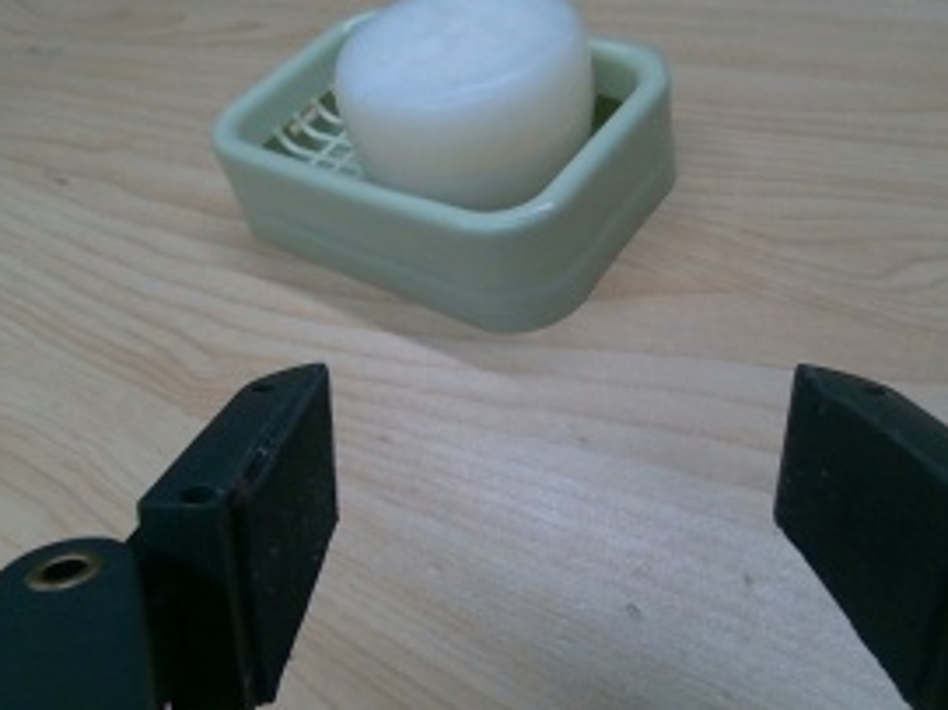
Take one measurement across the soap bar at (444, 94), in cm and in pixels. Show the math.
Physical span ~ 6.5 cm
Edges: (334, 94), (592, 94)
Span in the image = 592 - 334 = 258 px
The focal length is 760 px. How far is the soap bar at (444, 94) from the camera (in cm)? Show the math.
Distance from the camera = focal length * physical span / span in the image = 760 * 6.5 / 258 = 19.1 cm
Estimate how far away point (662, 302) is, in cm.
19.4
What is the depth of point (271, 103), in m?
0.23
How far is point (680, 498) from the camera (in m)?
0.16
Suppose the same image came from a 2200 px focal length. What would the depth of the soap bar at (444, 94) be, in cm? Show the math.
Distance from the camera = focal length * physical span / span in the image = 2200 * 6.5 / 258 = 55.4 cm
